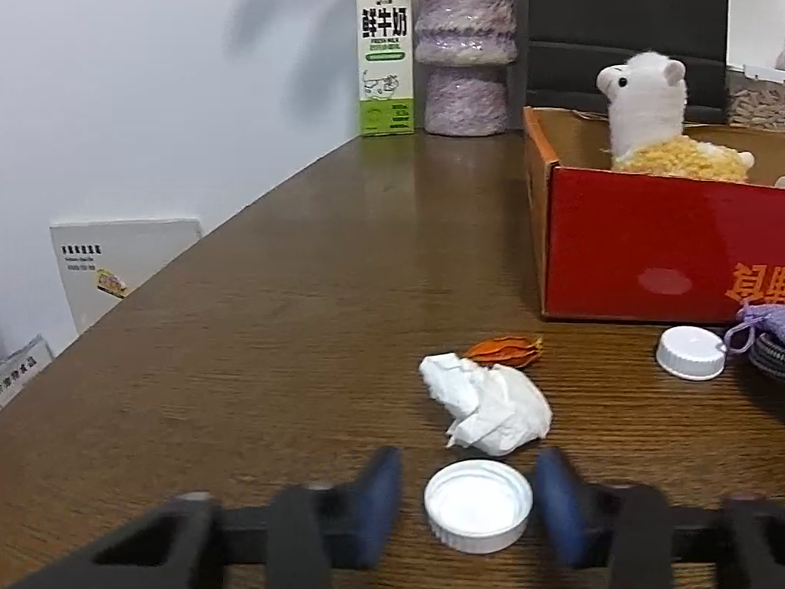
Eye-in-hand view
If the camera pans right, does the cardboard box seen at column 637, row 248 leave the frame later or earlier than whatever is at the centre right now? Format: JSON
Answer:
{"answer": "later"}
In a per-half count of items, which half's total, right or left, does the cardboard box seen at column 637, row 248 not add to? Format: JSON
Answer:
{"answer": "left"}
